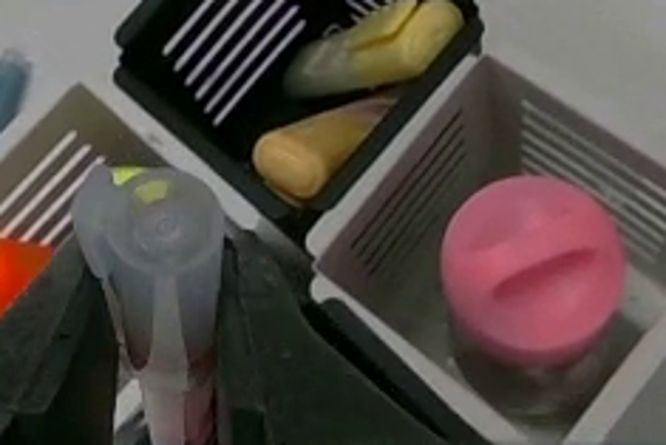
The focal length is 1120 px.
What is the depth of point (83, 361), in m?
0.102
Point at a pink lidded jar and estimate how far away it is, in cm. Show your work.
Location: (531, 265)
Opposite edges: (446, 297), (622, 297)
Size in the image = 622 − 446 = 176 px
True size ≈ 3.9 cm
Distance from the camera = focal length × true size / size in the image = 1120 × 3.9 / 176 = 24.8 cm
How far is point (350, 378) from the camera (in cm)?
9.4
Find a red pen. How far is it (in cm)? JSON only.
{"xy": [182, 389], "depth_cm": 14.2}
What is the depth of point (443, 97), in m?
0.293
